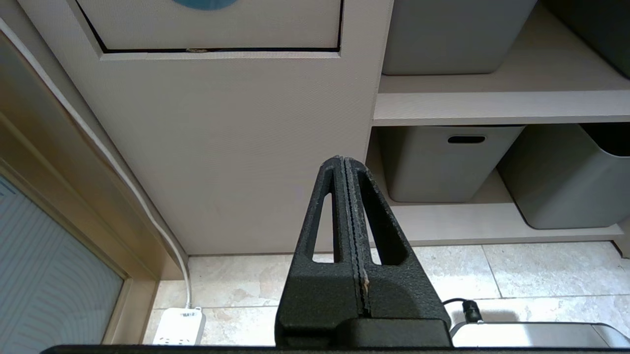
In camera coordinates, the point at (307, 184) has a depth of 590 millimetres.
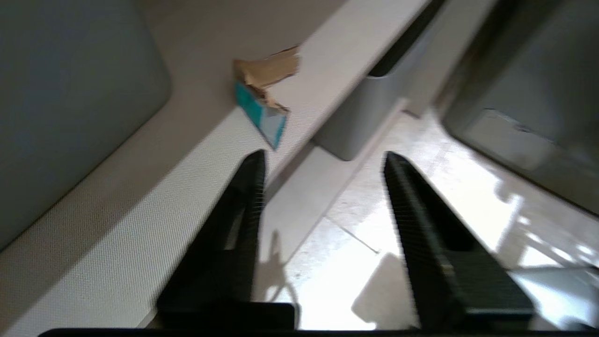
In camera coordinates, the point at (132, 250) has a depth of 234 millimetres.
